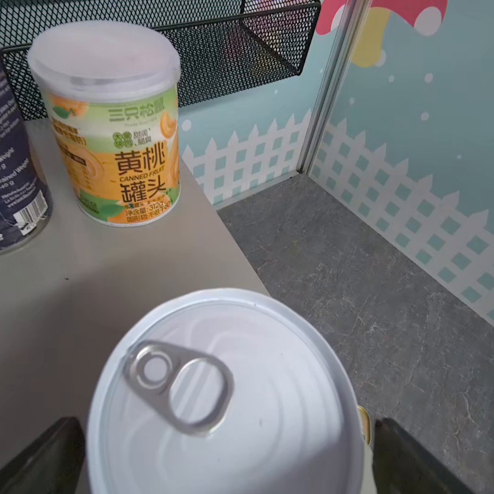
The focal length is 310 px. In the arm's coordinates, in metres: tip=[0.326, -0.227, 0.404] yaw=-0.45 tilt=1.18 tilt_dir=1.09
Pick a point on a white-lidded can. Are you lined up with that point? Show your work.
White-lidded can: pixel (227, 444)
Where the gripper would land if lowered vertically: (222, 439)
Error right in the picture: about 0.000 m
Error up in the picture: about -0.004 m
Picture right, in the arm's axes = (cos(yaw), sin(yaw)) = (cos(-0.45), sin(-0.45)) = (0.900, -0.435)
Picture up, in the arm's axes = (-sin(yaw), cos(yaw)) = (0.435, 0.900)
Move = error right * picture right + error up * picture up = 0.000 * (0.900, -0.435) + (-0.004) * (0.435, 0.900) = (-0.002, -0.004) m
New position = tip + move = (0.326, -0.227) + (-0.002, -0.004) = (0.324, -0.231) m
Length of the move = sqrt((-0.002)^2 + (-0.004)^2) = 0.004 m
Lined up (within 0.02 m)? 0.004 < 0.02, so yes
